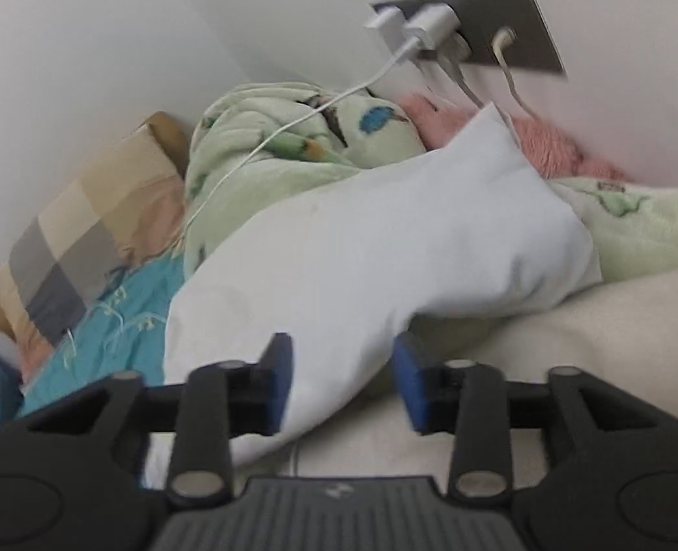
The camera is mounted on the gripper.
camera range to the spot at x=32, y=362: 112.9 centimetres
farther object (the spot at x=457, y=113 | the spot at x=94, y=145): The spot at x=94, y=145
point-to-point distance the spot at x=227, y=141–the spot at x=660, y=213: 44.7 centimetres
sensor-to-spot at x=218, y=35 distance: 130.0 centimetres
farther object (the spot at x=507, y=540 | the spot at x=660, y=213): The spot at x=660, y=213
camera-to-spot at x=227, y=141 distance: 53.2 centimetres
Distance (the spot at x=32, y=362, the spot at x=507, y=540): 139.9 centimetres
